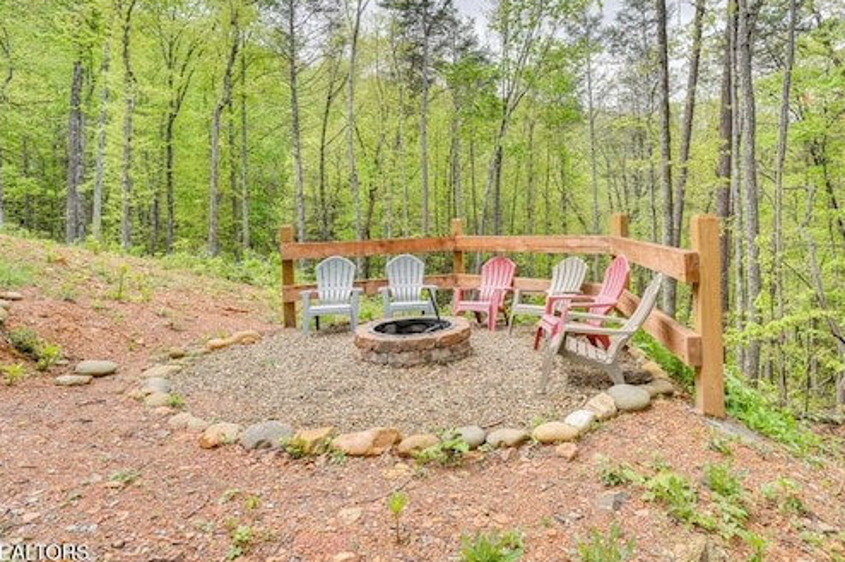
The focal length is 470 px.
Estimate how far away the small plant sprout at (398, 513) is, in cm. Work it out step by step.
Endpoints: (402, 491), (395, 542)
Physical size ≈ 19.3 cm
Size in the image = √((402 - 395)² + (542 - 491)²) = 51 px
Depth = focal length · physical size / size in the image = 470 · 19.3 / 51 = 177.9 cm
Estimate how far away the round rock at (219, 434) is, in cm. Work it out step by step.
Endpoints: (198, 441), (240, 428)
Physical size ≈ 24.5 cm
Size in the image = √((240 - 198)² + (441 - 428)²) = 44 px
Depth = focal length · physical size / size in the image = 470 · 24.5 / 44 = 261.7 cm
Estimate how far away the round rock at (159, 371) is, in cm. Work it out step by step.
Endpoints: (144, 370), (180, 370)
Physical size ≈ 29.1 cm
Size in the image = 180 - 144 = 36 px
Depth = focal length · physical size / size in the image = 470 · 29.1 / 36 = 379.9 cm
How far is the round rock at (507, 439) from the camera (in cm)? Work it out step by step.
Endpoints: (485, 437), (529, 437)
Physical size ≈ 23.4 cm
Size in the image = 529 - 485 = 44 px
Depth = focal length · physical size / size in the image = 470 · 23.4 / 44 = 250.0 cm
